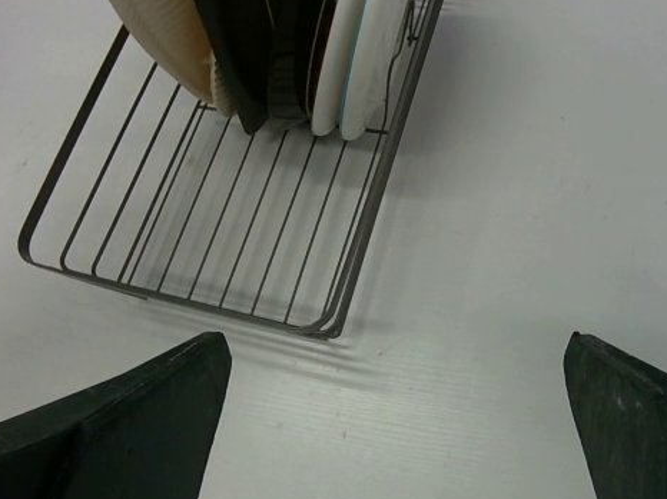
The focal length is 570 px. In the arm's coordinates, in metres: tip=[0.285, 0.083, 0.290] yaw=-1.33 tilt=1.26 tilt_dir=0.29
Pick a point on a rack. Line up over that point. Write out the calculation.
Rack: pixel (211, 209)
Going straight down, the gripper lands at: (455, 445)
Offset right in the picture ≈ -0.218 m
Offset up in the picture ≈ 0.212 m
Picture right, in the arm's axes = (cos(yaw), sin(yaw)) = (cos(-1.33), sin(-1.33)) = (0.238, -0.971)
Picture up, in the arm's axes = (-sin(yaw), cos(yaw)) = (0.971, 0.238)
Move = offset right × picture right + offset up × picture up = -0.218 × (0.238, -0.971) + 0.212 × (0.971, 0.238) = (0.154, 0.262) m
New position = tip + move = (0.285, 0.083) + (0.154, 0.262) = (0.439, 0.345) m
Length of the move = √(0.154² + 0.262²) = 0.304 m
Lined up before the move (within 0.02 m)? 0.304 ≥ 0.02, so no
